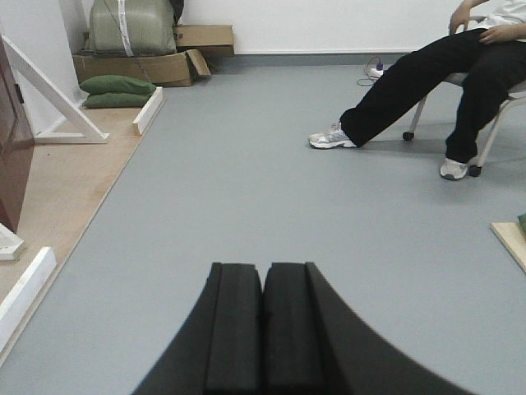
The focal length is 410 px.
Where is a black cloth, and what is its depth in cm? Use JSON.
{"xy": [496, 66], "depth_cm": 167.7}
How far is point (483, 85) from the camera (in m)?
1.694
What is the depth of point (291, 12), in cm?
342.1
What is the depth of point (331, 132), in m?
2.209
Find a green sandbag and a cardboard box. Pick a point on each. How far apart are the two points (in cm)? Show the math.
Green sandbag: at (101, 84), depth ≈ 269.9 cm
Cardboard box: at (212, 40), depth ≈ 325.9 cm
Difference in the image plane ≈ 81.8 cm
Depth difference = 325.9 - 269.9 = 56.0 cm
Straight-line distance = sqrt(difference in the image plane^2 + depth difference^2) = sqrt(81.8^2 + 56.0^2) = 99.1 cm
